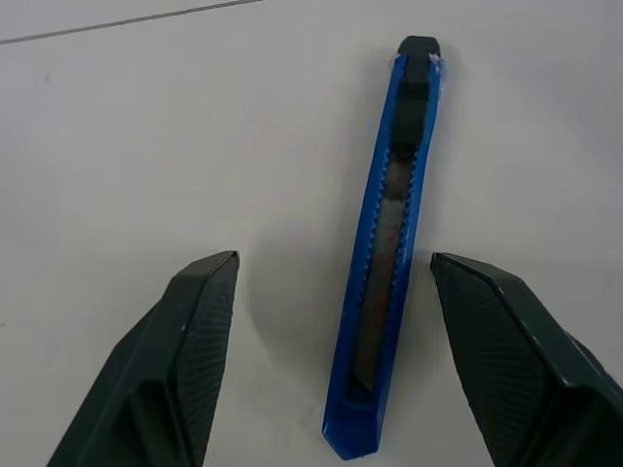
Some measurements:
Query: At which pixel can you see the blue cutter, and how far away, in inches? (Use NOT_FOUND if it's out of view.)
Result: (386,253), 4 inches
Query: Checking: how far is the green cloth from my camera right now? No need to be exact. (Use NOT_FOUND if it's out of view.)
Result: NOT_FOUND
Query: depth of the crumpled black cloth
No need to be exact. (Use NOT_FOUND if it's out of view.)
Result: NOT_FOUND
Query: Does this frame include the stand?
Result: No.
